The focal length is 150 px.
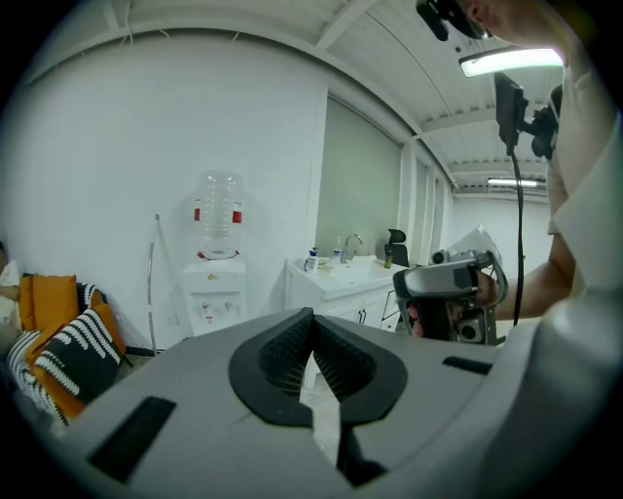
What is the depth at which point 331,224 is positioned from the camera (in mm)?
1409

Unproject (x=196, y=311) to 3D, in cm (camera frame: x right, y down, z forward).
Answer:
(-58.5, 32.7, 59.7)

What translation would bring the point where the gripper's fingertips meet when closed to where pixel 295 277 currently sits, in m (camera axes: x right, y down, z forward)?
(-0.118, 0.149, 0.849)

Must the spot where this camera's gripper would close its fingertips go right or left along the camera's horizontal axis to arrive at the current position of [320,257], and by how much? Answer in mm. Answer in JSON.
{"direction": "right", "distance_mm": 68}

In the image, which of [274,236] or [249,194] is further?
[274,236]

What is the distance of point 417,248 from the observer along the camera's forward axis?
252.2cm

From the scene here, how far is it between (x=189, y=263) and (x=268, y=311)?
26.37 inches

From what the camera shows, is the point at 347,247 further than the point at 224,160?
Yes

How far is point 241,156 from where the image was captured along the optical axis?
32.70 inches

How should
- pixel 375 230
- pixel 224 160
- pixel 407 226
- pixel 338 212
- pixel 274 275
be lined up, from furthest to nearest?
pixel 407 226
pixel 375 230
pixel 338 212
pixel 274 275
pixel 224 160

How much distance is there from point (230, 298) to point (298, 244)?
0.62 metres

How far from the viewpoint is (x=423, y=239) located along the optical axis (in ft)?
8.58

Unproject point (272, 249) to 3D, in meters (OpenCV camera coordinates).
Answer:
(-0.286, 0.017, 1.034)

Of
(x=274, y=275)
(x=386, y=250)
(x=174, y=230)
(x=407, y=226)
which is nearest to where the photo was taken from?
(x=174, y=230)

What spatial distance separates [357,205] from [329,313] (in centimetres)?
123.6

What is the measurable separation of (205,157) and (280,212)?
62.4cm

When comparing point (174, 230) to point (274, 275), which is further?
point (274, 275)

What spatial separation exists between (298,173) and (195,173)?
2.309 ft

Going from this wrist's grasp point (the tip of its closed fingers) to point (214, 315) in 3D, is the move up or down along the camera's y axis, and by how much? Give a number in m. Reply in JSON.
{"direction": "down", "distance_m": 0.310}

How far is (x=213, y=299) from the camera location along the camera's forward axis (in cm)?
63.6

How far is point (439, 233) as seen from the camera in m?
2.87

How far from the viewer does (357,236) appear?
122.9cm

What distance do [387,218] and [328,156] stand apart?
3.972 feet

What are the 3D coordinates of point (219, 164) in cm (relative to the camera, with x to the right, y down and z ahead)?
(-58.6, -52.3, 77.5)

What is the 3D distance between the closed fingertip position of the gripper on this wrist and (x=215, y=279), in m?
0.69

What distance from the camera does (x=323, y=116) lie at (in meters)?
1.05

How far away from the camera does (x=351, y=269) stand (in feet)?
3.83
